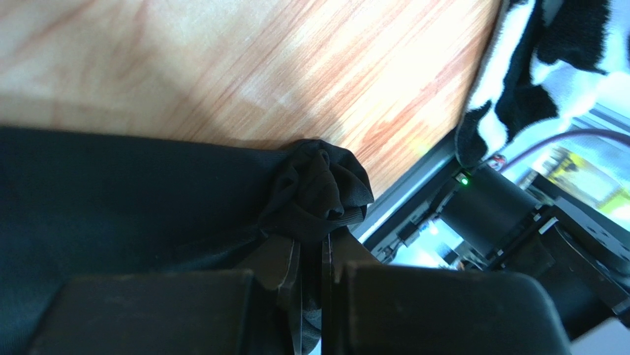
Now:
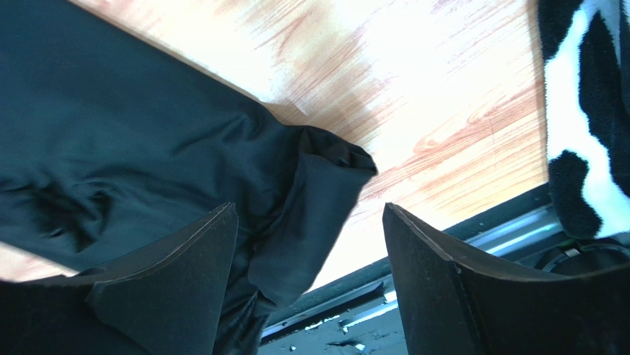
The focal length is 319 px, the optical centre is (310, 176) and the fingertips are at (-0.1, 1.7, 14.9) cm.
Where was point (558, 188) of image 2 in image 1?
[463, 131]
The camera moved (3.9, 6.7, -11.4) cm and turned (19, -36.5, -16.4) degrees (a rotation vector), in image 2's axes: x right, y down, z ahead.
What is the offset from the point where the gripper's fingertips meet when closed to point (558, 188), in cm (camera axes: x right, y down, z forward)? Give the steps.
Match in image 1: (463, 131)
Lens distortion: small
Without the rotation = (463, 131) rotated by (-19, 36.5, 16.4) degrees = (932, 395)
Shift in x = 932 − 558 = 374 px
Pixels from centre = 932 − 310 = 622 px
Depth = (focal length × move right − pixels from centre × move ahead) ÷ shift = (319 × 3.9 − 622 × (-11.4)) ÷ 374 = (1244.1 − (-7090.8)) ÷ 374 = 8334.9 ÷ 374 = 22.3 cm
Right of the camera ≈ 17.6 cm
Down from the camera ≈ 0.9 cm
From the fingertips = (right, down, depth) − fingertips = (17.6, 0.9, 22.3) − (-0.1, 1.7, 14.9) = (17.7, -0.8, 7.4) cm
Between the fingers? no
